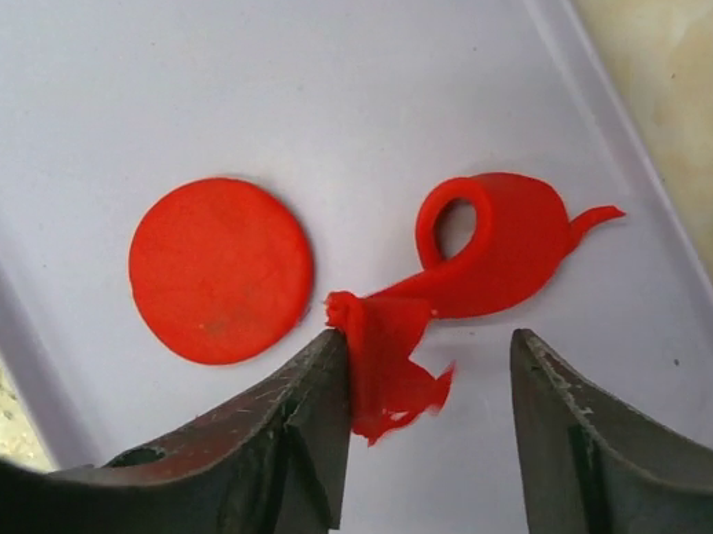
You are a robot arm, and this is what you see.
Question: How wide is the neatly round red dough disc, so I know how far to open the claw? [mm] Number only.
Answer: 63

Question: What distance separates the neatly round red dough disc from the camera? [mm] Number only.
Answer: 199

